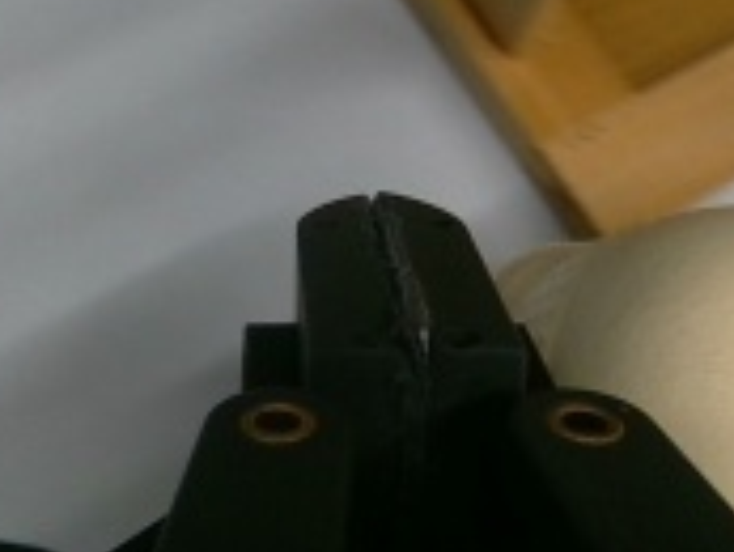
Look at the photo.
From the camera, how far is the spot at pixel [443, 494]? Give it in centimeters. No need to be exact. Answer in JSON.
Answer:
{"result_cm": 8}
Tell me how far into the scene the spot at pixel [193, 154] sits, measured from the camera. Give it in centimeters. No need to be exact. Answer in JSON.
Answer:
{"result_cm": 15}
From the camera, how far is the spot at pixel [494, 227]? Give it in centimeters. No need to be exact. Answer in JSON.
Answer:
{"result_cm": 15}
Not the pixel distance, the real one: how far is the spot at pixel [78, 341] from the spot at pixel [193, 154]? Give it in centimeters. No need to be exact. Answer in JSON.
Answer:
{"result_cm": 4}
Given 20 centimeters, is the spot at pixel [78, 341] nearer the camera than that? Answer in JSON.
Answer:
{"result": true}
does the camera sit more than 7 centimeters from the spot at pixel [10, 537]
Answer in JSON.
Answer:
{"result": true}
